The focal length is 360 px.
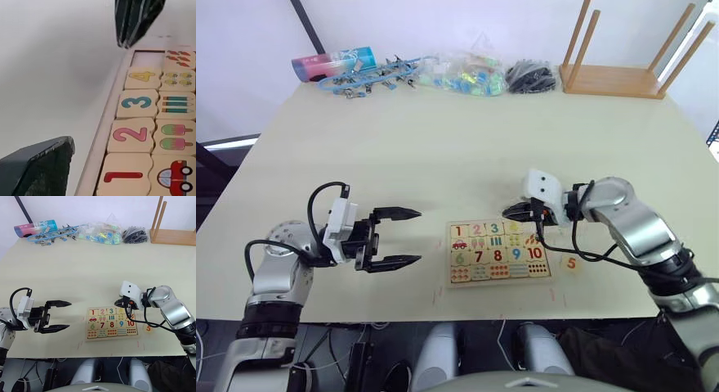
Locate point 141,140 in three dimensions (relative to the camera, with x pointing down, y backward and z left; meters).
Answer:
(0.027, -0.225, -0.028)

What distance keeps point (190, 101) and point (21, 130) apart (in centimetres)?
11.9

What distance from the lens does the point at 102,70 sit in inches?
12.31

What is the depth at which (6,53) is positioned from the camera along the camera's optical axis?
35.7cm

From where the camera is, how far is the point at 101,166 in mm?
212

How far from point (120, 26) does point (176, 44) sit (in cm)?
12.0

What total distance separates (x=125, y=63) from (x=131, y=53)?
0.02 meters

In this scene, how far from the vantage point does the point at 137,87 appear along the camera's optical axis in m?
0.28

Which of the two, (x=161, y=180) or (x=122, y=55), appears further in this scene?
(x=122, y=55)

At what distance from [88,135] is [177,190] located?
0.07m

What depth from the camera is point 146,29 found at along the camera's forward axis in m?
0.25

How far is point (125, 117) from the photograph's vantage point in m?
0.25

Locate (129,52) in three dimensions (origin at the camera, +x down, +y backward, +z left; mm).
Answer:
(-42, -339, -30)

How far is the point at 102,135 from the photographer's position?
0.24 meters

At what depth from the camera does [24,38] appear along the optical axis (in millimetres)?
382

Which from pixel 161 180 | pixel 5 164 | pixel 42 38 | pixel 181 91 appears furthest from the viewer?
pixel 42 38

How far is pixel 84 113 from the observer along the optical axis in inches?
10.21

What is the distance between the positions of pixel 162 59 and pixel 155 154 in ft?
0.42

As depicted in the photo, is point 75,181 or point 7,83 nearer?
point 75,181

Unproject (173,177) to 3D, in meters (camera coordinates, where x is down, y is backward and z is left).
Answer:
(0.044, -0.194, -0.042)

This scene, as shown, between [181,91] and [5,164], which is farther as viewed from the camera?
[181,91]

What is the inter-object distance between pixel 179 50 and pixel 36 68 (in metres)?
0.13

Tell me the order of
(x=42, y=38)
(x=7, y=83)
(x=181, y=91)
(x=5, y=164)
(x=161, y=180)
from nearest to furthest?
(x=5, y=164), (x=161, y=180), (x=181, y=91), (x=7, y=83), (x=42, y=38)
